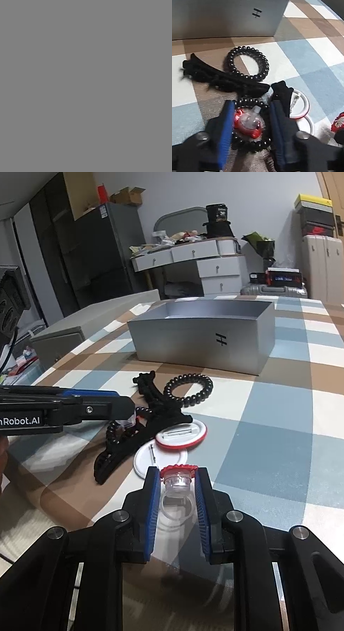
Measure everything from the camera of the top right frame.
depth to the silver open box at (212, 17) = 0.169m
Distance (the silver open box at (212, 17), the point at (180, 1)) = 0.043m
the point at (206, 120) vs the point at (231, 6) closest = the point at (206, 120)
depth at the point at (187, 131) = 0.125m
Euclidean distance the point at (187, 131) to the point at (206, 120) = 0.020m
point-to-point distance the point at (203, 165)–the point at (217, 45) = 0.154m
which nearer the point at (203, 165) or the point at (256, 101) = the point at (203, 165)
